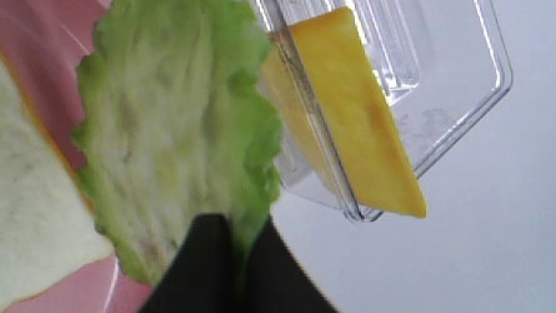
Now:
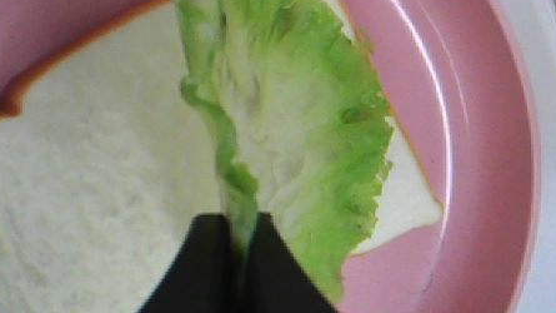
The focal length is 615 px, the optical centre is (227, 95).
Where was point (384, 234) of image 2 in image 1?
[53, 275]
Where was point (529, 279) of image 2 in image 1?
hidden
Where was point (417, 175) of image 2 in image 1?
[87, 215]
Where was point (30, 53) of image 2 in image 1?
out of view
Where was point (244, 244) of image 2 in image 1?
on the gripper
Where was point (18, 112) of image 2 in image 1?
out of view
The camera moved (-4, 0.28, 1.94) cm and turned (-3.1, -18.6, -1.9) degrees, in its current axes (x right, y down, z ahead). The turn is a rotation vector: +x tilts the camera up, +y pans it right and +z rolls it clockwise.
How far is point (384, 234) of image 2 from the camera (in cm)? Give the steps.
Match in image 1: (53, 275)
Lens distortion: small
With the camera's turn undone = (53, 275) rotated by (3.1, 18.6, 1.9) degrees = (253, 231)
Parallax in x = 253 - 384 = -131 px
Pixels from centre = 253 - 227 = 26 px
Depth = (focal length * move right - pixels from centre * move ahead) / parallax = (615 * (-4) - 26 * 1.94) / (-131) = (-2460 - 50.44) / (-131) = -2510.44 / (-131) = 19.2 cm
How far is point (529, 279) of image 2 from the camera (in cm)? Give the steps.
Match in image 1: hidden, so can't triangulate
Estimated depth: about 24.6 cm
